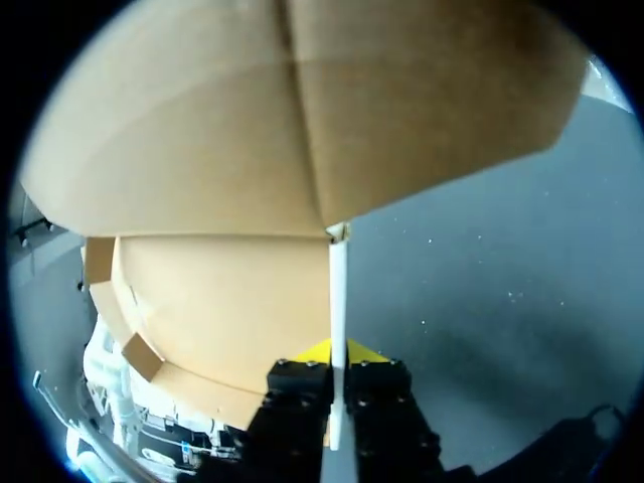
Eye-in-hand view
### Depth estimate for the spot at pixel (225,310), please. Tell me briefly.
11.5 cm.

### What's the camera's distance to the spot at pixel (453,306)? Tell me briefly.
I'd estimate 17.6 cm.

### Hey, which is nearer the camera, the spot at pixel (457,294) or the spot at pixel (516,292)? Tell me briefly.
The spot at pixel (516,292) is nearer.

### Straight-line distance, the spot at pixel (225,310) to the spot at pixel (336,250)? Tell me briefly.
Around 8.8 cm, point to point.

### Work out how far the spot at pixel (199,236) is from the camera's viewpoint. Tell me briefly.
The spot at pixel (199,236) sits about 10.2 cm away.

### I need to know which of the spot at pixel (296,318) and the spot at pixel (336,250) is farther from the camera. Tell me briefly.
The spot at pixel (296,318).

